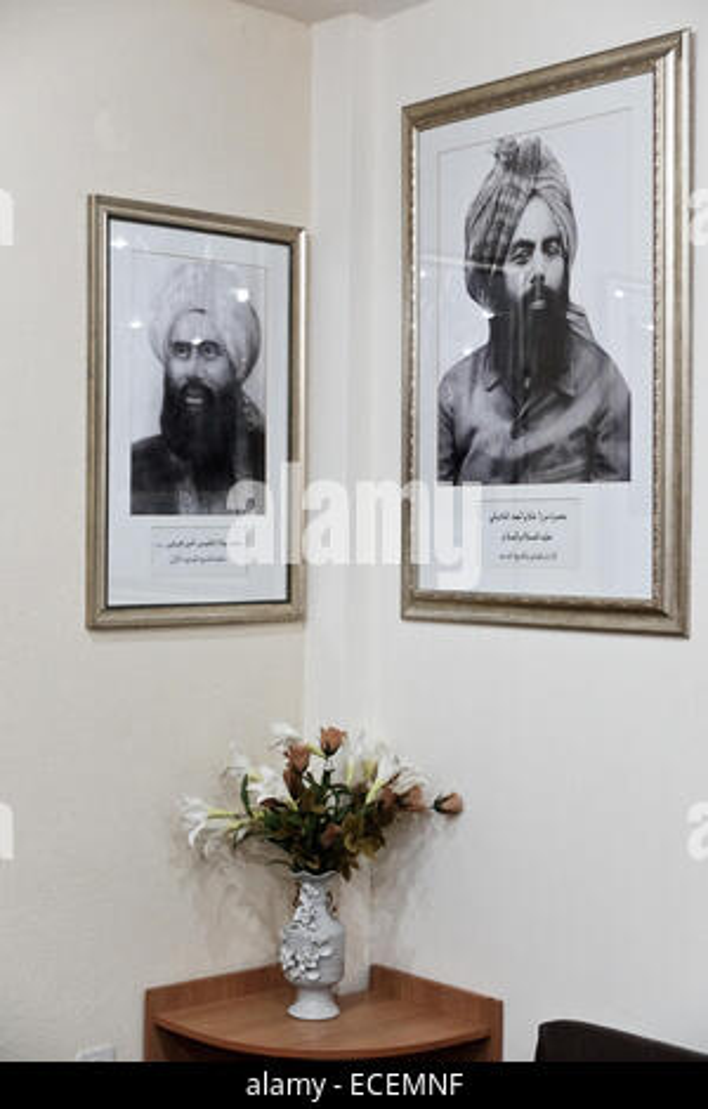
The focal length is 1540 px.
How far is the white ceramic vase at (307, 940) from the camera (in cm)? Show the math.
Edge pixels: (312, 876), (311, 1020)
Actual size ≈ 27.4 cm
Apparent size = √((312 − 311)² + (1020 − 876)²) = 144 px
Distance = focal length × actual size ÷ apparent size = 1540 × 27.4 ÷ 144 = 293.0 cm
